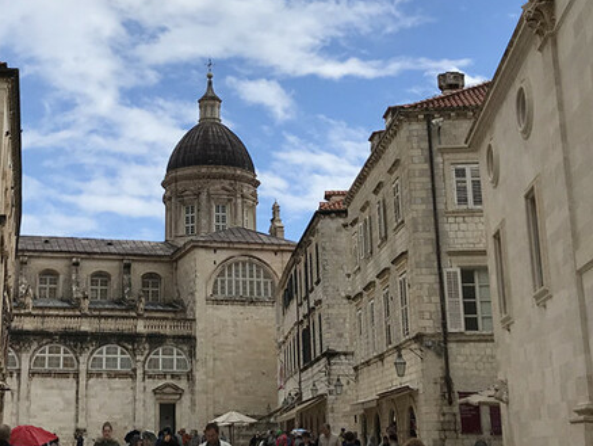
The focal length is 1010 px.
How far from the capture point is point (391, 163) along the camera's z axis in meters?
31.5

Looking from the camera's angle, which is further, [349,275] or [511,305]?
[349,275]

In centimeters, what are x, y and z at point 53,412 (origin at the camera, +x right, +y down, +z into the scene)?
(-1355, 1054, 5651)

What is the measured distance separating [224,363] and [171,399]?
406 centimetres

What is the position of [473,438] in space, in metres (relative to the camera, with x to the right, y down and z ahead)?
(4.64, 5.68, 28.25)

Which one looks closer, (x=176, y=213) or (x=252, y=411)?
(x=252, y=411)

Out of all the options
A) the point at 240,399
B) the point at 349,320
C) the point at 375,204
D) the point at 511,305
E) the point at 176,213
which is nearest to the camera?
the point at 511,305

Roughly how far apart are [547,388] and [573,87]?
5280 mm

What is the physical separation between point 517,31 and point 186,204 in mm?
60773

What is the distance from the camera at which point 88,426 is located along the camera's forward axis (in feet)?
187

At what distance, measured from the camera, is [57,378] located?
57.0m

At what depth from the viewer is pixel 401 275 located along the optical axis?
30565 mm

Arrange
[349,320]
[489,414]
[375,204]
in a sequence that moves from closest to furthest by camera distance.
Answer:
[489,414] < [375,204] < [349,320]

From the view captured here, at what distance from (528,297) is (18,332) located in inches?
1684

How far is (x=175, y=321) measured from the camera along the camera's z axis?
199ft

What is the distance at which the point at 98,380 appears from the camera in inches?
2267

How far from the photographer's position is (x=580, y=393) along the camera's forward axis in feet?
51.3

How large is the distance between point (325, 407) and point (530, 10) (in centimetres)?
2871

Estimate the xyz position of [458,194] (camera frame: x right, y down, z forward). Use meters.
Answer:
(4.55, -0.84, 29.39)

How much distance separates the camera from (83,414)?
56.8m

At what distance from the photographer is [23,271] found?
68.5 meters

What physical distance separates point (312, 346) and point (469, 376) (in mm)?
17169

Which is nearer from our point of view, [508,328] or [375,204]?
[508,328]
